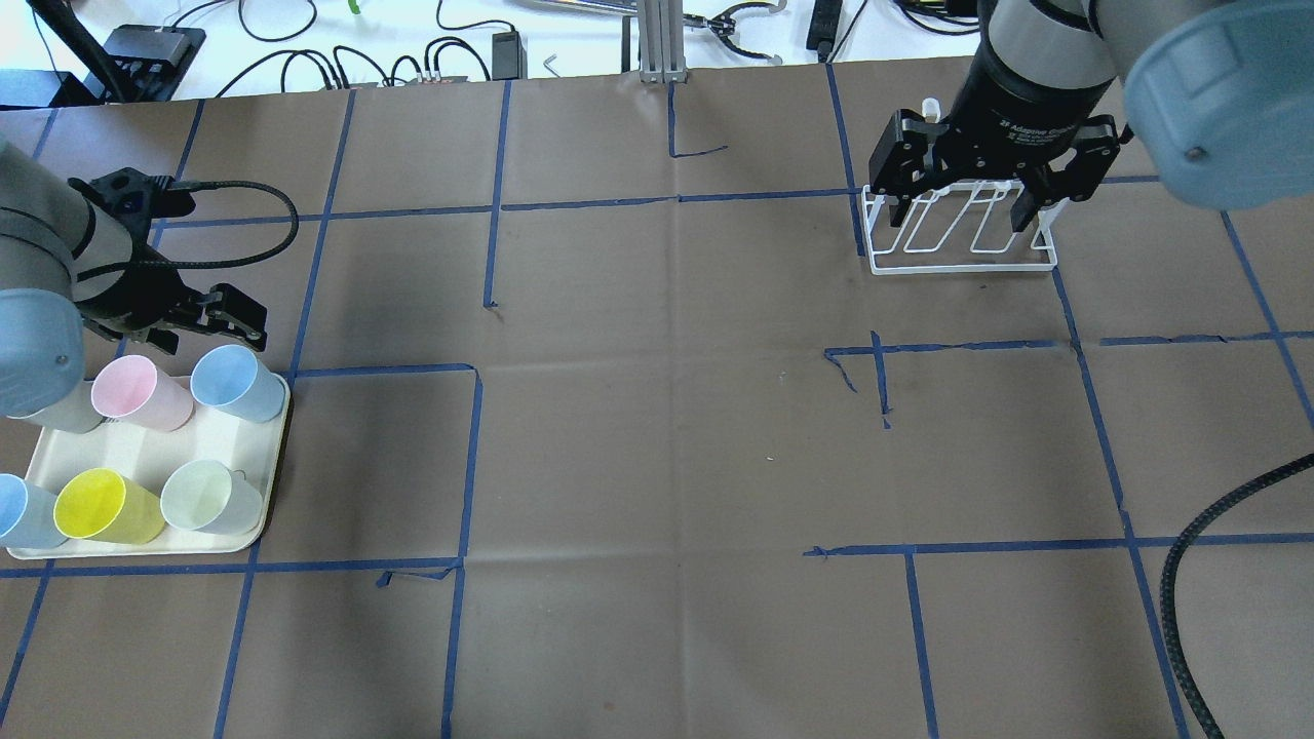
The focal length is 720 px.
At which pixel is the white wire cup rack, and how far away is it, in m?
(961, 228), 0.935 m
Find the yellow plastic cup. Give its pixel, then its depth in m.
(95, 502), 0.801 m
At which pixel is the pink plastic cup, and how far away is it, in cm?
(128, 387), 85.9 cm
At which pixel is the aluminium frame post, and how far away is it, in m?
(661, 57), 1.029 m
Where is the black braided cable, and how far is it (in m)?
(1244, 491), 0.339 m
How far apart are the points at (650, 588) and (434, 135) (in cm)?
71.8
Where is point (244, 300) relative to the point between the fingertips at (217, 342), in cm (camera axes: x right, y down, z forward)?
6.8, -3.6, -6.9
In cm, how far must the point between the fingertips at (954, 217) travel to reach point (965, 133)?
12.3
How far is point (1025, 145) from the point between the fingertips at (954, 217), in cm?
13.5
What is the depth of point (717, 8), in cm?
123.6
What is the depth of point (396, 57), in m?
1.205
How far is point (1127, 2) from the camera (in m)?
0.279
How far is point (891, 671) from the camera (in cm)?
72.7
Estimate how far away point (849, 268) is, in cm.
92.4
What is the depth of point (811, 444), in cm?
83.0
